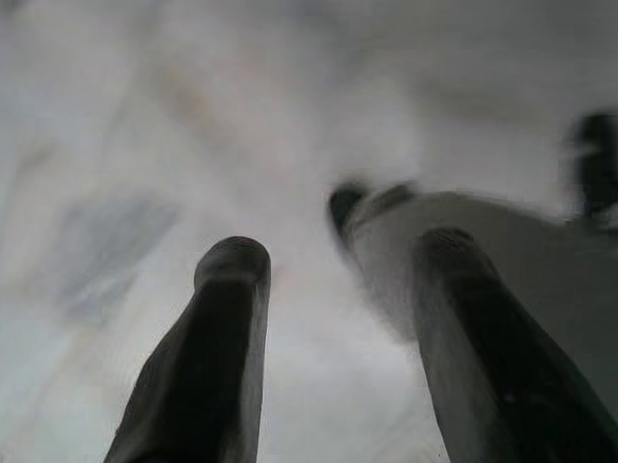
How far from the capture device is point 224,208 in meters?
0.606

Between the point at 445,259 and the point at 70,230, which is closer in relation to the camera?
the point at 445,259

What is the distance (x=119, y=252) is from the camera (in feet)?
2.049

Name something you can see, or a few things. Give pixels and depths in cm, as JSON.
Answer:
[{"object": "pale tiled floor", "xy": [105, 139], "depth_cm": 60.2}]

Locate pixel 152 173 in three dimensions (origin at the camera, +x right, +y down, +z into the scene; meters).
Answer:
(-0.221, -0.081, 0.604)

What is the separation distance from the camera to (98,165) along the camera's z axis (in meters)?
0.607

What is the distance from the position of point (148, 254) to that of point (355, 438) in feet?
1.359

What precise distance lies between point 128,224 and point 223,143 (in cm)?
18.2

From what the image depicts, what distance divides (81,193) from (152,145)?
0.420 ft

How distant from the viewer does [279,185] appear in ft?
1.954

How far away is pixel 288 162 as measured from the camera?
23.25 inches

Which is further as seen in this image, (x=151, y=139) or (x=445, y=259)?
(x=151, y=139)

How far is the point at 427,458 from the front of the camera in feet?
2.121

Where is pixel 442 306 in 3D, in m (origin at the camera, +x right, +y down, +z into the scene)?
(0.023, 0.013, 0.075)

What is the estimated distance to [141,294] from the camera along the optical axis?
633 millimetres

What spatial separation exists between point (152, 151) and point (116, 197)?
86 mm

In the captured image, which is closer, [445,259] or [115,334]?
[445,259]

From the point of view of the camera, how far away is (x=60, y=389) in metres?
0.668
